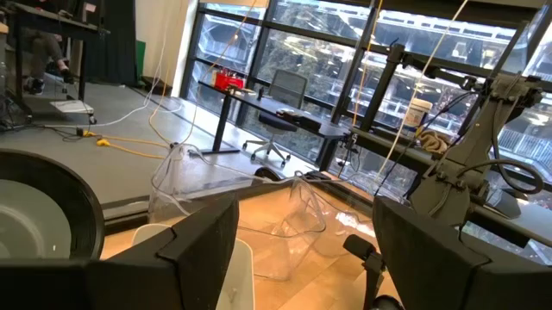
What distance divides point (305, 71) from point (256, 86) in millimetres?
856

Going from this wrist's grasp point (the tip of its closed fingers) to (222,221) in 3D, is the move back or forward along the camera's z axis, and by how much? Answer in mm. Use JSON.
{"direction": "back", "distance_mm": 23}

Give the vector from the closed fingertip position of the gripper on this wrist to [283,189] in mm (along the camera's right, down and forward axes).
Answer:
(3, 66, 648)

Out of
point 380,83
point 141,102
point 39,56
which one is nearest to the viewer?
point 380,83

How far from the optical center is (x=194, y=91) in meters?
4.996

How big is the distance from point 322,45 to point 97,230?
12.702 feet

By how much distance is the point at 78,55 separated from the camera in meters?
3.217

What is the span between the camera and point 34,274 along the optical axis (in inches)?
1.40

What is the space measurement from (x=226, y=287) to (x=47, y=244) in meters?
0.196

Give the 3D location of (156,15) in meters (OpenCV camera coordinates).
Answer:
(-2.070, -2.423, 4.693)

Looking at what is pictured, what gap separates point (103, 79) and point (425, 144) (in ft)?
16.059

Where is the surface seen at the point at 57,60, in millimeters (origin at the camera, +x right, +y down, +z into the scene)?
(-2547, -1119, 3178)

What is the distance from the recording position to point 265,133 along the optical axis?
168.67 inches

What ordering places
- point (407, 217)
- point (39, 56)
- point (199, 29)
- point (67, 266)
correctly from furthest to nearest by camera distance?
point (199, 29), point (39, 56), point (407, 217), point (67, 266)

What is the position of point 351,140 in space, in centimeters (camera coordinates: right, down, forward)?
(34.7, -8.1, 133.0)

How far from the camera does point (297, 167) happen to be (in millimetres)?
3558

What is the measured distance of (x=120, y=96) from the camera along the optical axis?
4.222 m

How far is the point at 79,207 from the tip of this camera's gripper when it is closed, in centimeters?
19.6

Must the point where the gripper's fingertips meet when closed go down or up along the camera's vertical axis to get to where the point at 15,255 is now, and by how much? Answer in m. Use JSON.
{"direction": "down", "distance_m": 0.059}

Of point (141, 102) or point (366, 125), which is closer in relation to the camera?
point (366, 125)

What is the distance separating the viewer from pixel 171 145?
10.012 feet

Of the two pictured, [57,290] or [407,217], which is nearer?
[57,290]

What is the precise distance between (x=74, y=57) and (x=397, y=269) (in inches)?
165.38

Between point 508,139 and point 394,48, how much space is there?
2515 mm

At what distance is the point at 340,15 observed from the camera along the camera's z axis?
352.0 centimetres

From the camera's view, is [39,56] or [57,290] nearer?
[57,290]

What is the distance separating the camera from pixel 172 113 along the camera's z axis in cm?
421.4
